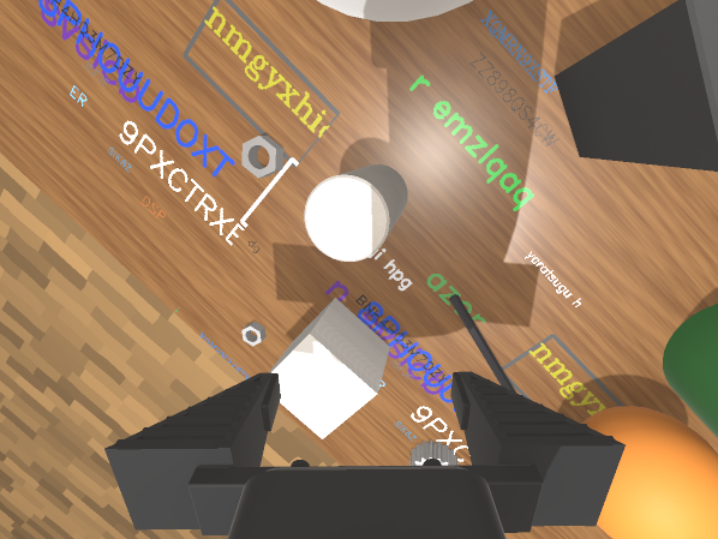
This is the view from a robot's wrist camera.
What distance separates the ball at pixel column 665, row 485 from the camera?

15.3 cm

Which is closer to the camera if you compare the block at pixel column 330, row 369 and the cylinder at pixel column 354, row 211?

The cylinder

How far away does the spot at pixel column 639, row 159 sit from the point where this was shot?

11.7 cm

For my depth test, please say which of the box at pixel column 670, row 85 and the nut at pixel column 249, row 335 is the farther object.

The nut

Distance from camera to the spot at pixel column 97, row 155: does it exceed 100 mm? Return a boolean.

True

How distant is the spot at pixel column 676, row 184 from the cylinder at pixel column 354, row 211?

15.4 cm

